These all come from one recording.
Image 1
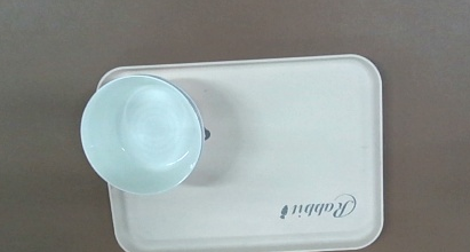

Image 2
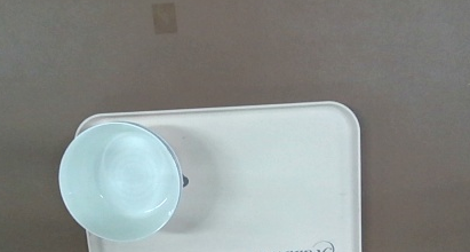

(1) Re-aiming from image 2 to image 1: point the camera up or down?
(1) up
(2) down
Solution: (2)
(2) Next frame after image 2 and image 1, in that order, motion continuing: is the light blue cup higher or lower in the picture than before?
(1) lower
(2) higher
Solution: (2)
